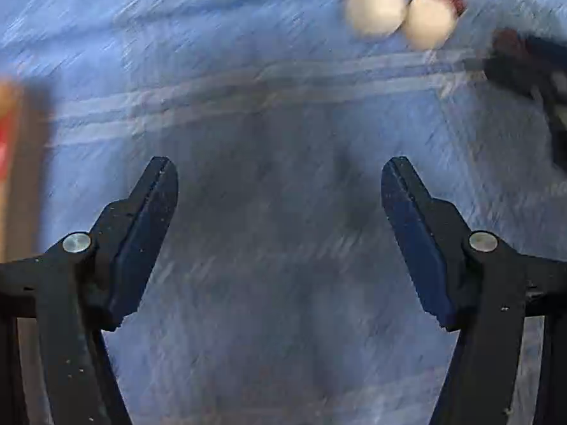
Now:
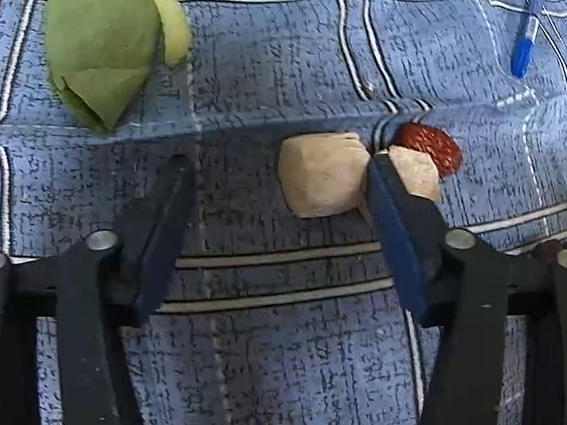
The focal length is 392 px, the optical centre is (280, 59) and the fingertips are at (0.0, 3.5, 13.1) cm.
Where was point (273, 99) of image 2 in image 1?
out of view
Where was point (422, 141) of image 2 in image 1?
out of view
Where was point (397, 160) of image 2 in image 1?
[422, 2]
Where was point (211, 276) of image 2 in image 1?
[307, 77]
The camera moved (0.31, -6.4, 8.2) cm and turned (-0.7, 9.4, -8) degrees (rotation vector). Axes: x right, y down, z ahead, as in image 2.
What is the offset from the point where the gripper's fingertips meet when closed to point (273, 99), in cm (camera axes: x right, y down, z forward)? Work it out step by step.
In image 1: out of view, so can't triangulate
Depth ≈ 14.8 cm
Right of the camera = (x - centre x) · depth / focal length = (273 - 280) · 14.8 / 392 = -0.3 cm
Down from the camera = (y - centre y) · depth / focal length = (99 - 59) · 14.8 / 392 = 1.5 cm
Offset = (right, down, depth) - fingertips = (-0.3, 1.5, 14.8) - (0.0, 3.5, 13.1) = (-0.3, -2.0, 1.7) cm
Would the fingertips close on that exact spot? no
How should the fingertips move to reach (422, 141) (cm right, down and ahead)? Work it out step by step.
In image 1: out of view, so can't triangulate
Depth ≈ 14.1 cm
Right of the camera ≈ 5.4 cm
Down from the camera ≈ 3.1 cm
Offset = (right, down, depth) - fingertips = (5.4, 3.1, 14.1) - (0.0, 3.5, 13.1) = (5.4, -0.4, 1.0) cm
Would the fingertips close on that exact spot? no
